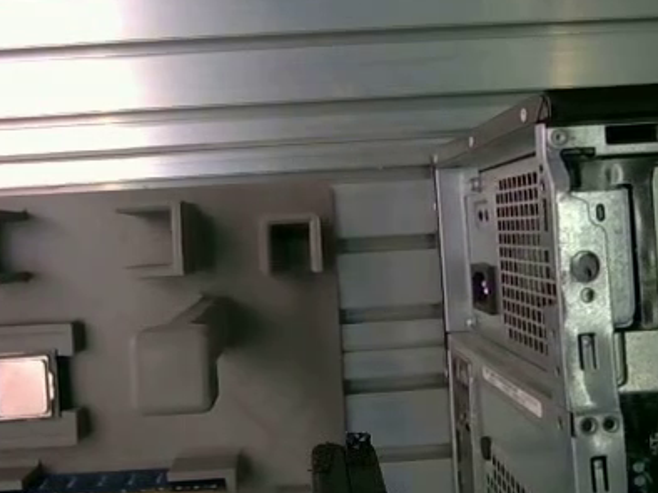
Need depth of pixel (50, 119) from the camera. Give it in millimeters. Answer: 369
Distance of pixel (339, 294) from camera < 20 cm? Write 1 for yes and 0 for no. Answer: 0
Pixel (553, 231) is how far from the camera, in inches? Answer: 8.3
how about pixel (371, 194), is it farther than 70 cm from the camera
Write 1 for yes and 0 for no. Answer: 0
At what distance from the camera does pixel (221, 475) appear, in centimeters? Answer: 34.8
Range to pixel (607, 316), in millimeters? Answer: 212
